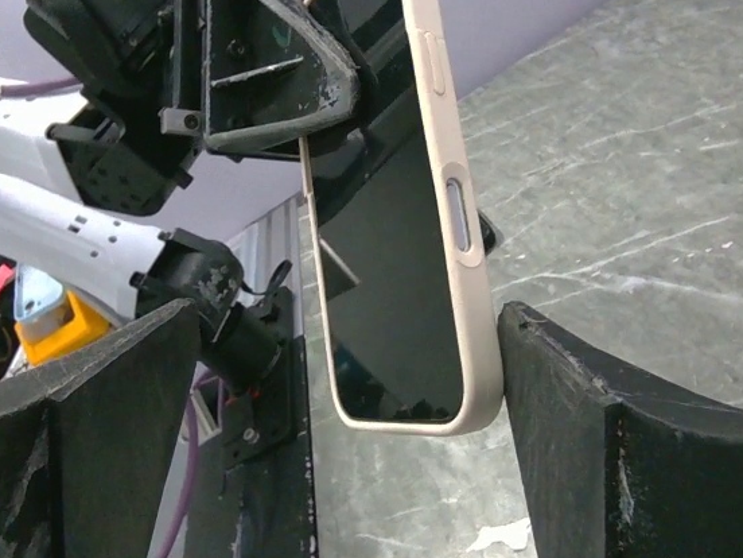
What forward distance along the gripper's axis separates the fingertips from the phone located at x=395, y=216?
2.8cm.
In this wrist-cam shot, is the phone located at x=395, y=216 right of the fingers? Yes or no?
Yes.
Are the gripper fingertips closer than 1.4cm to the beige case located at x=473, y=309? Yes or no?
No.
